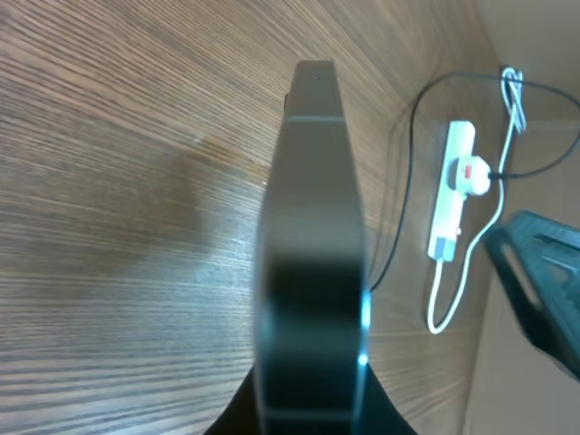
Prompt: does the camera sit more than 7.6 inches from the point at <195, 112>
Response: yes

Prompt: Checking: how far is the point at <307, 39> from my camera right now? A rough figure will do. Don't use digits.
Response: twelve inches

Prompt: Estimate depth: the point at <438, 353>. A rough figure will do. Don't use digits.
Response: twenty-five inches

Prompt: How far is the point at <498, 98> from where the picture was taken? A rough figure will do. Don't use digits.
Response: twenty-nine inches

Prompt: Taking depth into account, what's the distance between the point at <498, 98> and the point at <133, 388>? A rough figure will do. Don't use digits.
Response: thirty-one inches

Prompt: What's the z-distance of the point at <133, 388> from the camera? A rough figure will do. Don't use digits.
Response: nine inches

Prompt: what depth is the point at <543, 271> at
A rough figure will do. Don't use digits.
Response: seven inches

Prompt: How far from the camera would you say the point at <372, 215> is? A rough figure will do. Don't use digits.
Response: seventeen inches

